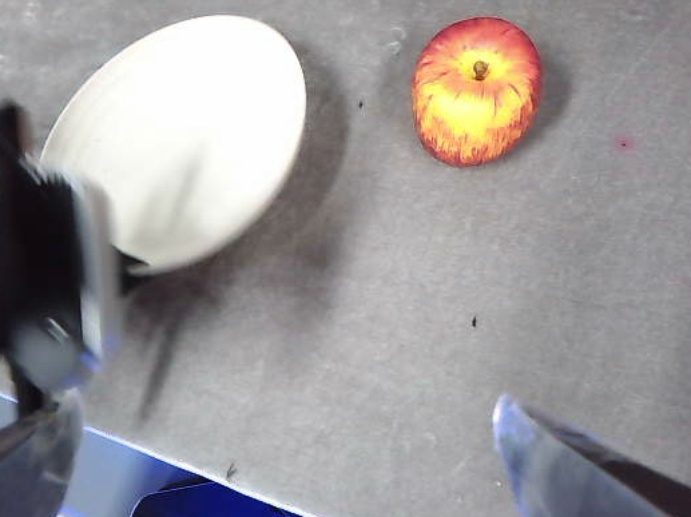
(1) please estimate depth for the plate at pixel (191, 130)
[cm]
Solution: 43.0 cm.
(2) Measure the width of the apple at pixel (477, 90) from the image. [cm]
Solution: 6.5 cm.
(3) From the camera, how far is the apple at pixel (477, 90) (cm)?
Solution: 30.8 cm.
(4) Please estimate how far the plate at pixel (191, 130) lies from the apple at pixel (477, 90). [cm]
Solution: 20.7 cm.
